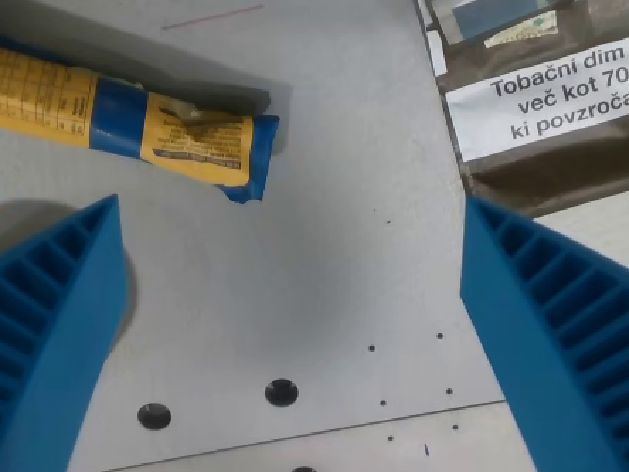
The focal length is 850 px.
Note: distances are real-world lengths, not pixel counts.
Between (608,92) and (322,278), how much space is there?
0.160 m

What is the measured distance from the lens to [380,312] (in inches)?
17.36

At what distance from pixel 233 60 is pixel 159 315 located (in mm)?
139

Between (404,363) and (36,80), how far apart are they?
234mm

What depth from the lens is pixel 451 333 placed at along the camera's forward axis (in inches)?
17.65

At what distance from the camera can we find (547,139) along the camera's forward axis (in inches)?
15.57

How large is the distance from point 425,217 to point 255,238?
0.084 m

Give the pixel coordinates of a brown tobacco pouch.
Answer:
[591, 40]

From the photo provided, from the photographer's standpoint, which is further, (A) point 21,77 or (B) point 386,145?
(B) point 386,145

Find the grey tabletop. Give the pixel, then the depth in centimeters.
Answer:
[322,139], 39.7 centimeters

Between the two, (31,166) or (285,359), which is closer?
(31,166)

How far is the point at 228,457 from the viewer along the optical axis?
1.577 feet

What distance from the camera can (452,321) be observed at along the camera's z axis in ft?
1.459

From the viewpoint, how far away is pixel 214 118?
14.55 inches

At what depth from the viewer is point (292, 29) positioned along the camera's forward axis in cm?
37.2

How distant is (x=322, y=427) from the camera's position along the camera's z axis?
47.4 centimetres

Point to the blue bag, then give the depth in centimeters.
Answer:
(95,116), 35.3 centimeters

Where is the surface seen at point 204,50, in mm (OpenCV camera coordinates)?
(-49, -82, 375)

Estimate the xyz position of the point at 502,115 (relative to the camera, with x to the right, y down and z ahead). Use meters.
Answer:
(0.085, -0.055, 0.391)

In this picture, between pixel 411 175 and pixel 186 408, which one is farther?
pixel 186 408
